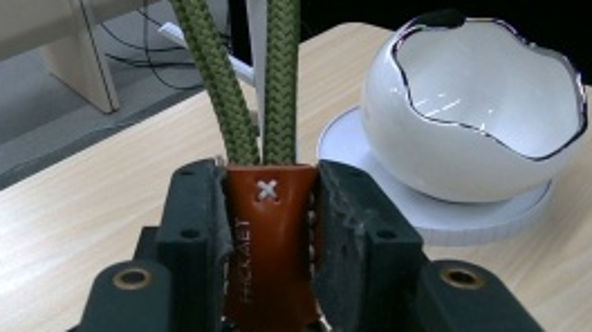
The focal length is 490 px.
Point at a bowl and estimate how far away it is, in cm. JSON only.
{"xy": [474, 104], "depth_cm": 34.4}
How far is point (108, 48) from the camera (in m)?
2.380
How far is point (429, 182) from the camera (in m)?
0.299
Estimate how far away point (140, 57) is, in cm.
233.0
